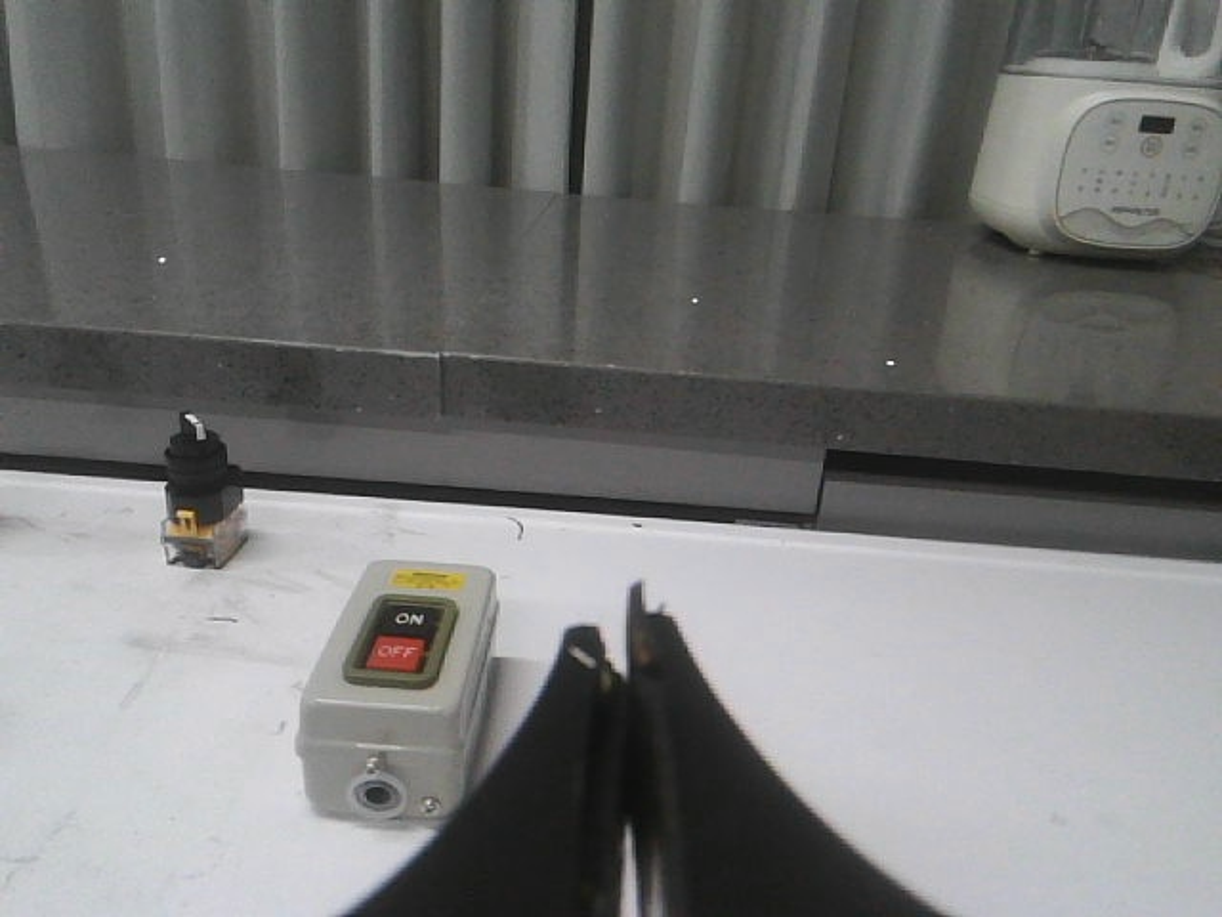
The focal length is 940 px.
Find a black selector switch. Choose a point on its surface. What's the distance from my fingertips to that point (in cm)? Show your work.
Where the fingertips would meet: at (629, 694), depth ~ 11.7 cm
Black selector switch: at (197, 495), depth ~ 46.4 cm
Ahead = object depth - fingertip depth = 46.4 - 11.7 = 34.7 cm
Right of the fingertips ~ -20.3 cm
Down from the fingertips ~ -0.3 cm
Total distance = sqrt(ahead**2 + right**2 + down**2) = sqrt(34.7**2 + (-20.3)**2 + (-0.3)**2) = 40.2 cm
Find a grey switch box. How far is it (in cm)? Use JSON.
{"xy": [398, 684], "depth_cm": 32.5}
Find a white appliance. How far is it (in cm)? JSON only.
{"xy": [1108, 149], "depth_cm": 82.7}
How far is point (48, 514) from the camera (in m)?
0.52
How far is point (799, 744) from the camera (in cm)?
38.8
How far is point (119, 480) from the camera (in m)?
0.56
